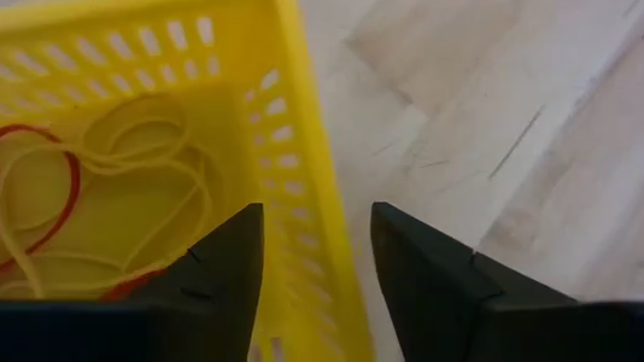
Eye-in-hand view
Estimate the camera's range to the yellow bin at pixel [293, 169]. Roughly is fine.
11 centimeters
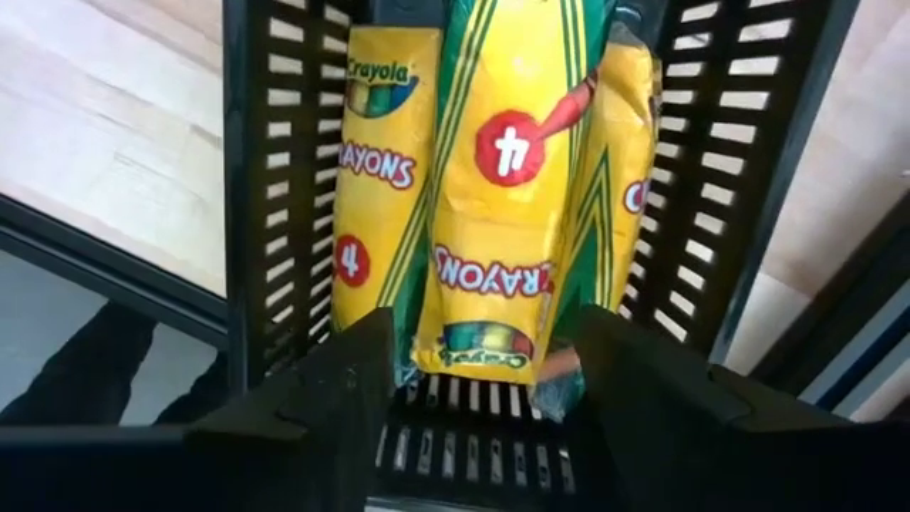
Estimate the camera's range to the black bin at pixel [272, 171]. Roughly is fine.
11 centimeters
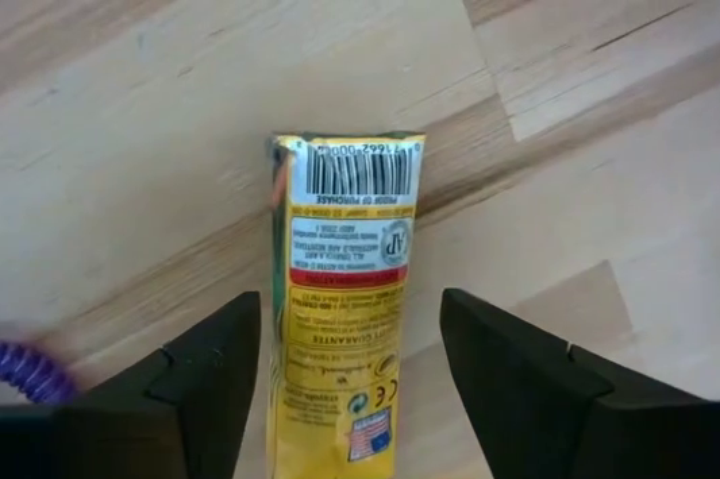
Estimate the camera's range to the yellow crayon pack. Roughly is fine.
11 centimeters
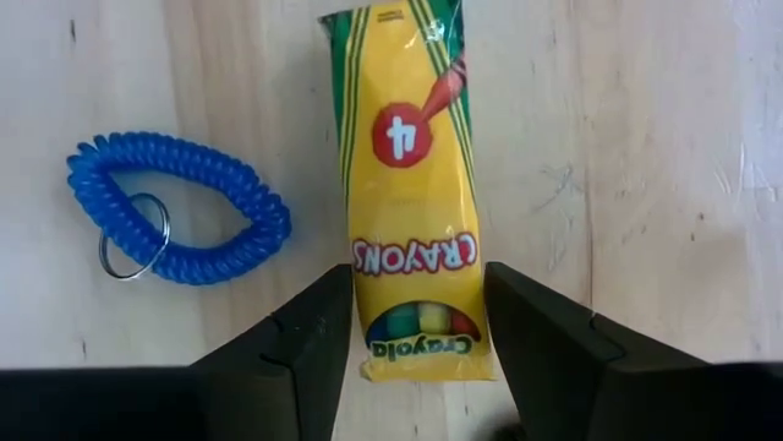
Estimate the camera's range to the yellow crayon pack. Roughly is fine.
10 centimeters
